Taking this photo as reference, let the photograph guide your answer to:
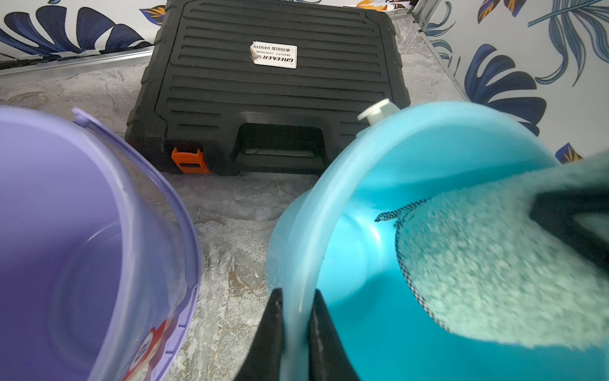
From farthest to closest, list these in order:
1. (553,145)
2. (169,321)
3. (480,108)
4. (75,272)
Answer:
(553,145) → (75,272) → (169,321) → (480,108)

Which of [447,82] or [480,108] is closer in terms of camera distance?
[480,108]

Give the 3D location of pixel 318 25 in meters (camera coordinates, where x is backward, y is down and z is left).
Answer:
(-0.323, -0.237, -0.022)

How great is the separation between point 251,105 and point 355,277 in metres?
0.22

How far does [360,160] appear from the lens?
7.9 cm

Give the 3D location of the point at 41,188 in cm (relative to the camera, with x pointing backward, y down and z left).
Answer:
(-17.9, -0.2, 22.3)

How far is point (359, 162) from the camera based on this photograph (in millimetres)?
79

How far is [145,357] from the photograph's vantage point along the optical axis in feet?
0.53

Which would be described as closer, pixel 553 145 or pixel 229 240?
pixel 229 240

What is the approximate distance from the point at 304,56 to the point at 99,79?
352mm

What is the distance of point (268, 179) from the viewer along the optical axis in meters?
0.32

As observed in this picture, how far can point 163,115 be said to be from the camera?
0.814 feet

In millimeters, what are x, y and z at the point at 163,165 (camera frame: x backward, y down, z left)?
(-268, -30, 176)

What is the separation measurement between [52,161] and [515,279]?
0.959 feet

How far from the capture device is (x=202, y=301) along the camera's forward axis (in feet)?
0.87

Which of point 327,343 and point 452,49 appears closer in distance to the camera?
point 327,343

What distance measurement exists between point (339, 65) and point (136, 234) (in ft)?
0.99

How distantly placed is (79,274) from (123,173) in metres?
0.22

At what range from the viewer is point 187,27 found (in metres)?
0.29

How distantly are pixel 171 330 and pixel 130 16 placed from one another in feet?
1.45

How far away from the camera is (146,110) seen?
24.7cm

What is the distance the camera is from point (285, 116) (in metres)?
0.27

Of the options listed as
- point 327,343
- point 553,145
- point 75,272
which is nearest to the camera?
point 327,343
